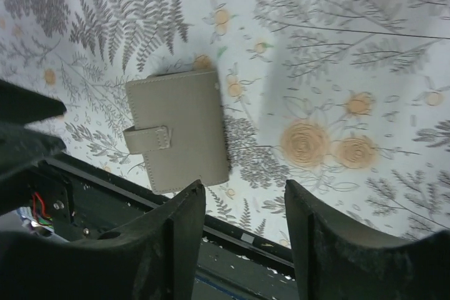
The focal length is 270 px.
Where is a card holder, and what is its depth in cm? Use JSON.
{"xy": [174, 134], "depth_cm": 23.7}
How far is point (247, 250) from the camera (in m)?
0.29
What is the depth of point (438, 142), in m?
0.19
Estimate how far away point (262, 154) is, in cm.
24.9
